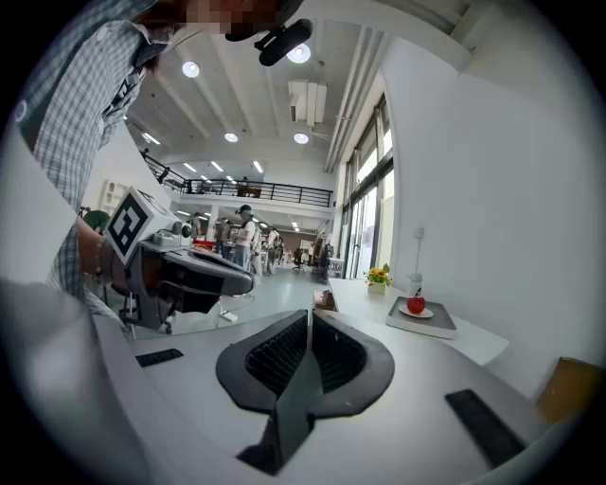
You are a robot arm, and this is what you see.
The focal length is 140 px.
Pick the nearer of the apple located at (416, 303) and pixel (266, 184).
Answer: apple located at (416, 303)
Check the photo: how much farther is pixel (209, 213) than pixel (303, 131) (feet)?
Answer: 3.4
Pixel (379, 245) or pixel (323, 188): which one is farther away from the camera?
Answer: pixel (323, 188)
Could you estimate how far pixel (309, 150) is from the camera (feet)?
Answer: 17.4
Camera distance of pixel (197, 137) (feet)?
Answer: 15.7
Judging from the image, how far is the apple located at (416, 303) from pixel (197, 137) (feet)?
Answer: 28.2
